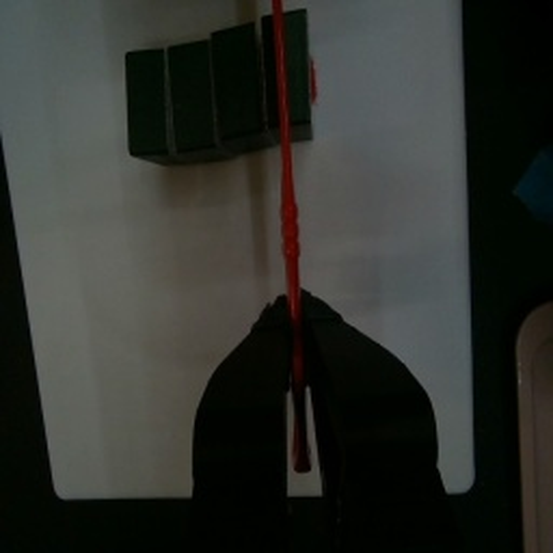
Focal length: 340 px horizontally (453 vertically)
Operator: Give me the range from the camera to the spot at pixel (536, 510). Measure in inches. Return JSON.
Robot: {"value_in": 7.7}
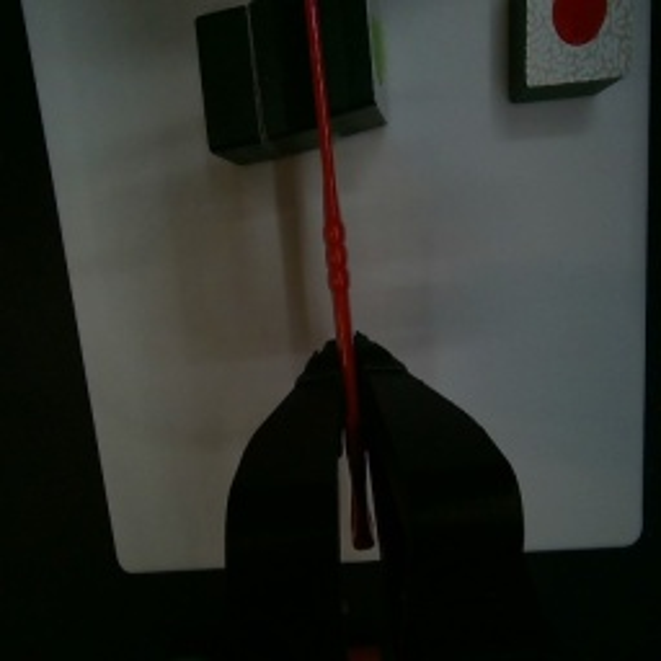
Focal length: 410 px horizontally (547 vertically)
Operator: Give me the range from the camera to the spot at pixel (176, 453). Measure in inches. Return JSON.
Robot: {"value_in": 8.5}
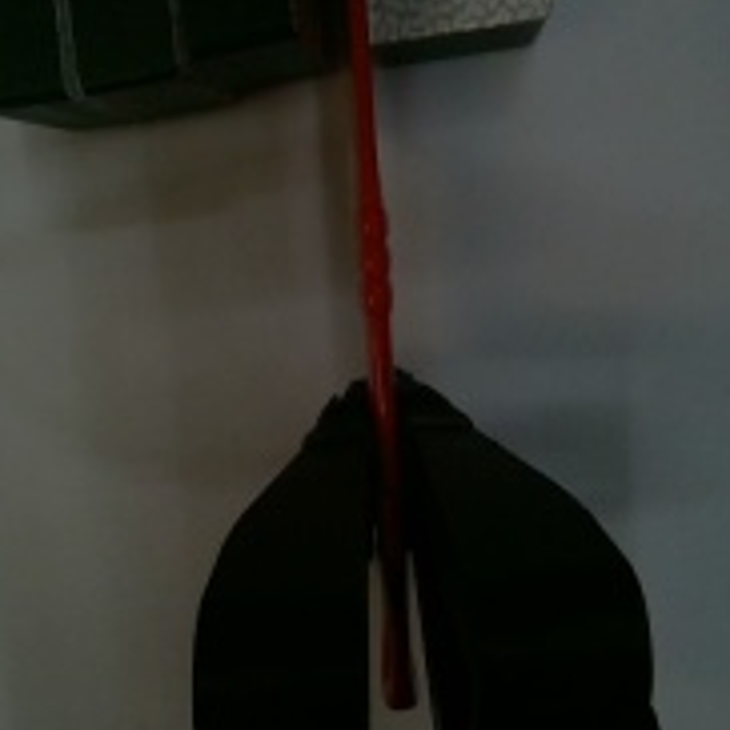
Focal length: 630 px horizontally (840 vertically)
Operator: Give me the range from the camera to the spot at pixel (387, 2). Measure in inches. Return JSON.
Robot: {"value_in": 4.9}
